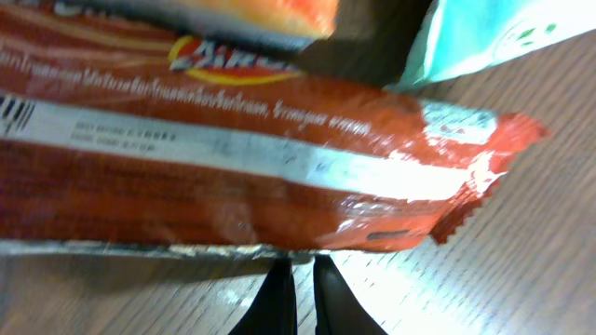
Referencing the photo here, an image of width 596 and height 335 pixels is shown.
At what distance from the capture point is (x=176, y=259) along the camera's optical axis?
9.3 centimetres

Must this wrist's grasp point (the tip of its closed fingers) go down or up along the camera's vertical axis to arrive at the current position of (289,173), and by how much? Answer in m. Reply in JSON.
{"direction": "up", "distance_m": 0.033}

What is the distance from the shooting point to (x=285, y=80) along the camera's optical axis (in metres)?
0.066

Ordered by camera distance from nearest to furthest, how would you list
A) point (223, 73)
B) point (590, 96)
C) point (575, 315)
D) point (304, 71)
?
point (223, 73)
point (304, 71)
point (590, 96)
point (575, 315)

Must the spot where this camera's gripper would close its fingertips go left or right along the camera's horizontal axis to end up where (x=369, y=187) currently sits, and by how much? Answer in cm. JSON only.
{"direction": "right", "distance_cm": 1.7}

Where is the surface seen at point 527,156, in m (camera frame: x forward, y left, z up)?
(0.110, -0.086, 0.003)

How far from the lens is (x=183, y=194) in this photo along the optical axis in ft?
0.204

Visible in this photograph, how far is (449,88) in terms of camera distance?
97 mm

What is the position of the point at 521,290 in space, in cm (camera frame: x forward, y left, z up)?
(12.7, -9.6, -5.3)

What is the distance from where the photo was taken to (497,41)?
2.70 inches

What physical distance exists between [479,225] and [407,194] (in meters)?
0.060

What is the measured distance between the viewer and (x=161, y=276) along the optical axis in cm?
9.3

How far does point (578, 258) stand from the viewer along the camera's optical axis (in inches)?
5.11

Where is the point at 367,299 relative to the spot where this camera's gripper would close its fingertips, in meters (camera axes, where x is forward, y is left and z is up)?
(0.016, -0.027, -0.014)

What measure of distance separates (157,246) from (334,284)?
0.132ft

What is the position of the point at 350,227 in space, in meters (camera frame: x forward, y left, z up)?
(0.073, -0.013, -0.015)

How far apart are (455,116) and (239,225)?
58mm

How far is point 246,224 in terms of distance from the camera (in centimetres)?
6.7

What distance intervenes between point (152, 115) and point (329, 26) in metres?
0.042

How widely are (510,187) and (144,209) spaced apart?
0.402ft

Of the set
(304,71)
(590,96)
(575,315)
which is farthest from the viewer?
(575,315)

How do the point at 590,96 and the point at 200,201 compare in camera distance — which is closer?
the point at 200,201

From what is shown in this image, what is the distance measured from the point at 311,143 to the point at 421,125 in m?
0.027

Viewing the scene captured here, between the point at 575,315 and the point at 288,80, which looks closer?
the point at 288,80

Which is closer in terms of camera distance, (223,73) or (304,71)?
(223,73)

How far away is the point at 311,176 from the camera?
2.64 inches

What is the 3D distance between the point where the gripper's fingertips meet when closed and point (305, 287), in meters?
0.013
